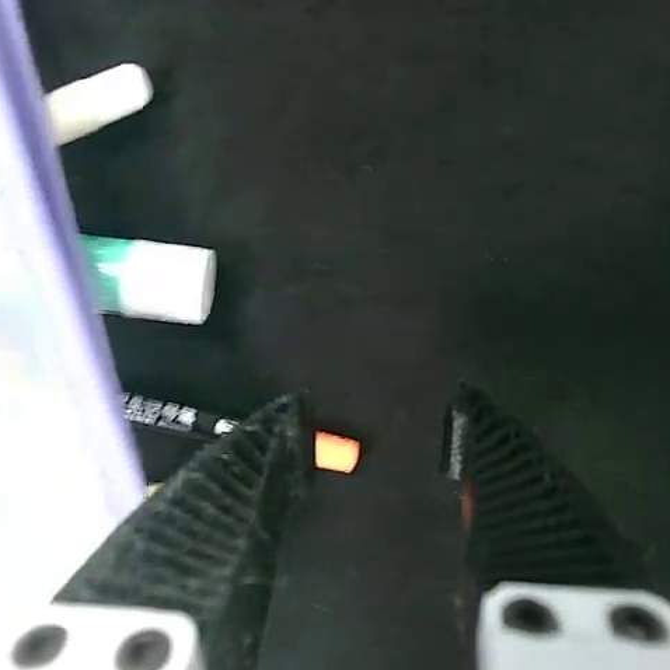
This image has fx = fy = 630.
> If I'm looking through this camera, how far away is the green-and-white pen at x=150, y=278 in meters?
0.176 m
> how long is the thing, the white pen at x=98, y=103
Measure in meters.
0.029 m
